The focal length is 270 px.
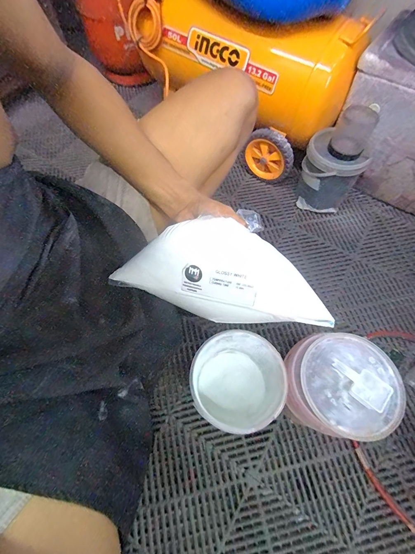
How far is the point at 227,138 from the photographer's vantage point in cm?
44.8

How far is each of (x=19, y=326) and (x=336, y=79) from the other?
2.746ft

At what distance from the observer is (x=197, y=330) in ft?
2.136

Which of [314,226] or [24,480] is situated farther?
[314,226]

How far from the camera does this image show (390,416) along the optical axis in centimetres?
40.7

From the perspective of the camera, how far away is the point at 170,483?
517mm

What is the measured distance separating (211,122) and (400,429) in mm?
685

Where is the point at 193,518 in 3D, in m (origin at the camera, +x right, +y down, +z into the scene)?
(-0.025, 0.438, 0.497)

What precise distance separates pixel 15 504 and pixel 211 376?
1.322ft

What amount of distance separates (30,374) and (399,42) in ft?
3.118

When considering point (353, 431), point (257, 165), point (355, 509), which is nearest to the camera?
point (353, 431)

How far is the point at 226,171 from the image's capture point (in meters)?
0.536

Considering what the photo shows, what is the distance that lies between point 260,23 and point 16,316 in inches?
32.01

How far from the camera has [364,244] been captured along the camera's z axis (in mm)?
779

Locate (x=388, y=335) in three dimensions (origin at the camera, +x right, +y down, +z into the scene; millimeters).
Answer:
(431, 139, 653)

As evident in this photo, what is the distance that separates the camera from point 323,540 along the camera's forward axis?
0.484 m

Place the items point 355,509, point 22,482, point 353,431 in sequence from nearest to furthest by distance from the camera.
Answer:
point 22,482
point 353,431
point 355,509

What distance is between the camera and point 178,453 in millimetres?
540

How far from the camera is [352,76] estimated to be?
2.122 ft

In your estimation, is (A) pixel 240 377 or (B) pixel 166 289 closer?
(B) pixel 166 289

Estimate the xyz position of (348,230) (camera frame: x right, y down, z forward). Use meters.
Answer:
(0.412, -0.137, 0.799)

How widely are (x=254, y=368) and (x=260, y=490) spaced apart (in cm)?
21.7

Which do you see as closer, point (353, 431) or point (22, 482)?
point (22, 482)
